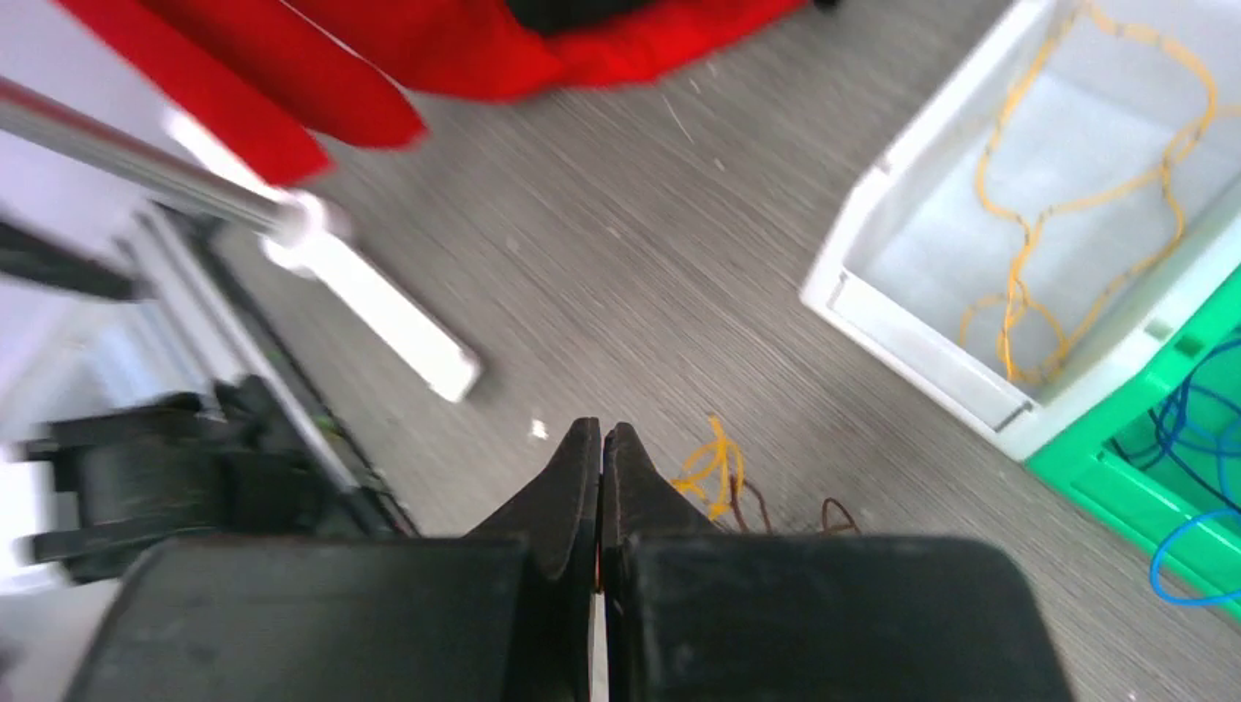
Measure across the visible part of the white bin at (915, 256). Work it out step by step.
Actual size ≈ 12.3 cm
Edges: (944, 85), (1198, 306)
Size in pixels = sqrt((1198 - 944)^2 + (306 - 85)^2) = 337 px
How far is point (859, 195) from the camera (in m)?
0.266
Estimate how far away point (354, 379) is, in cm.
43.2
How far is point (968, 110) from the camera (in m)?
0.269
